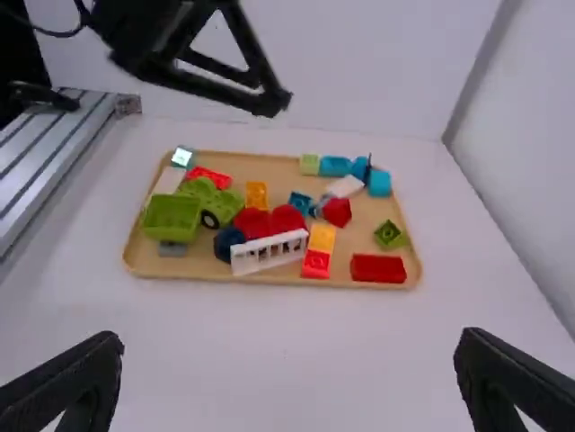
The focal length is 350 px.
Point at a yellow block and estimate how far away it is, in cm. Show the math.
Location: (322, 236)
Opposite edges: (310, 236), (334, 240)
Apparent span = √((334 - 310)² + (240 - 236)²) = 24 px
Real span ≈ 3.2 cm
Distance from the camera = focal length × real span / apparent span = 350 × 3.2 / 24 = 46.7 cm
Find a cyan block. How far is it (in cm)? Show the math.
Location: (380, 179)
Opposite edges: (379, 170), (379, 196)
Apparent span = 196 - 170 = 26 px
Real span ≈ 4.3 cm
Distance from the camera = focal length × real span / apparent span = 350 × 4.3 / 26 = 57.9 cm
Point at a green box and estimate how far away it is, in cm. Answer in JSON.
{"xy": [171, 220], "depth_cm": 45.6}
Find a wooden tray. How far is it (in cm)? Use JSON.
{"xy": [278, 171], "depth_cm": 60.0}
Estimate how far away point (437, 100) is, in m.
0.704
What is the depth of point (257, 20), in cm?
59.7
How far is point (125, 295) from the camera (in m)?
0.395
